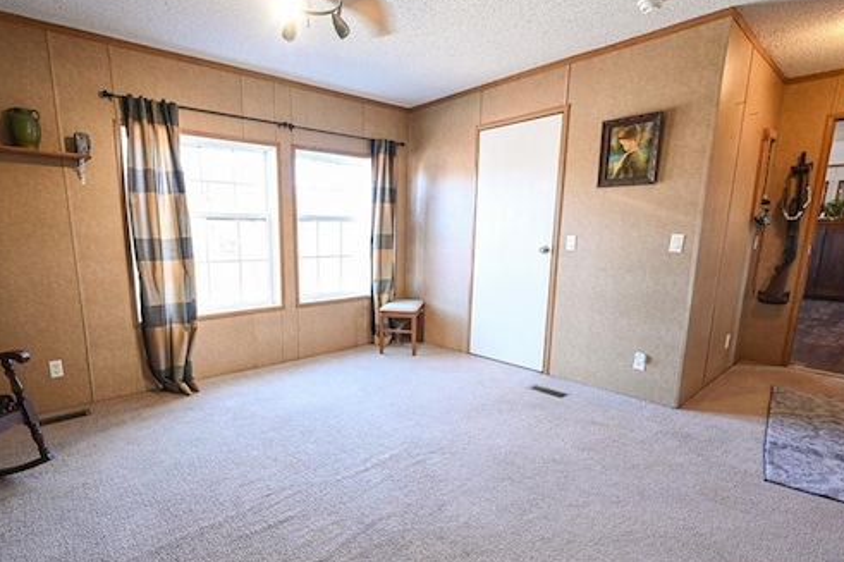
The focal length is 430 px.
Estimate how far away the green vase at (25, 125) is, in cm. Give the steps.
Edges: (23, 107), (23, 147)
Actual size ≈ 24.7 cm
Size in the image = 147 − 107 = 40 px
Distance = focal length × actual size ÷ size in the image = 430 × 24.7 ÷ 40 = 265.5 cm
